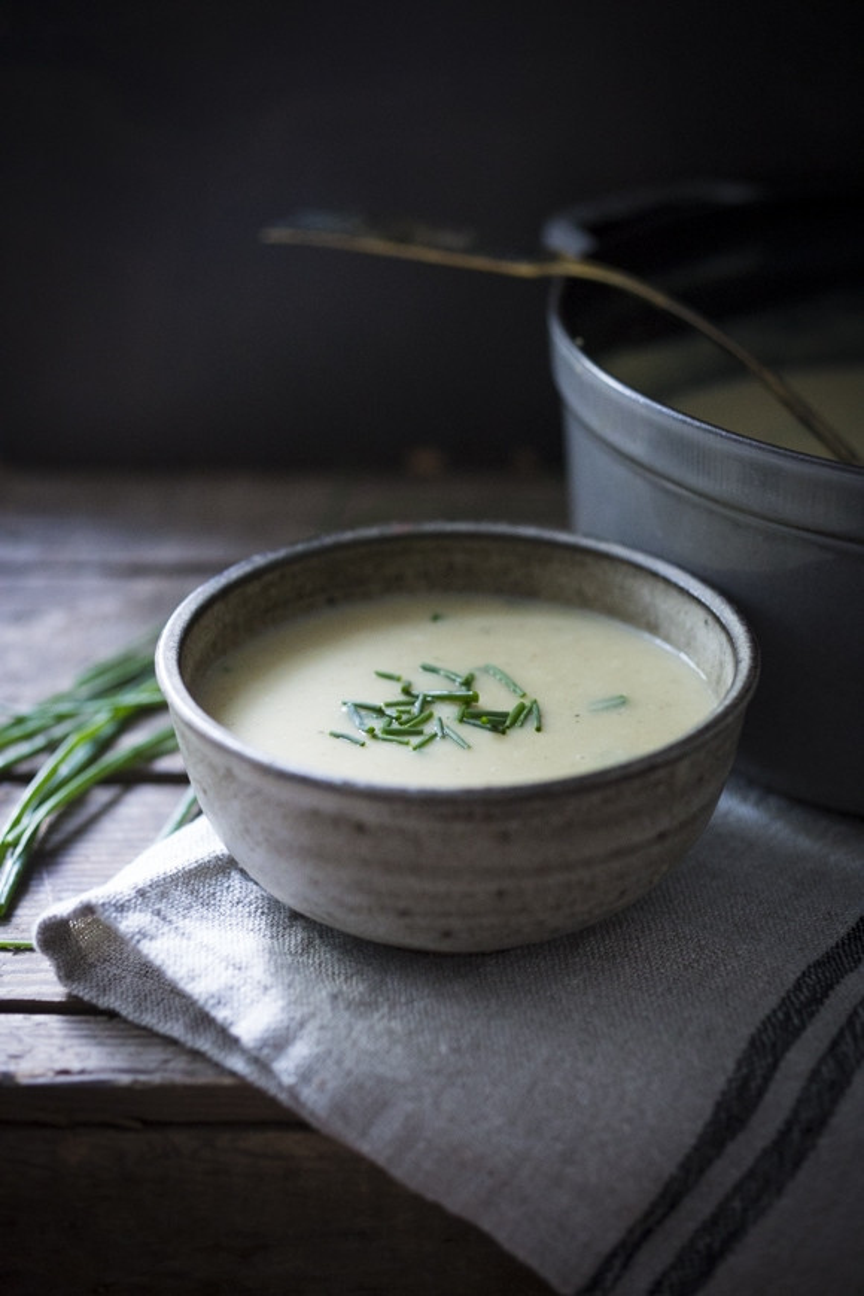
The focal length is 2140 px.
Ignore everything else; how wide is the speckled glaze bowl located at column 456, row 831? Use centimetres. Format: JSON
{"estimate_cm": 13.3}
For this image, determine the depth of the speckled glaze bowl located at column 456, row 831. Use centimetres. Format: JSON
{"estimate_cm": 49.4}
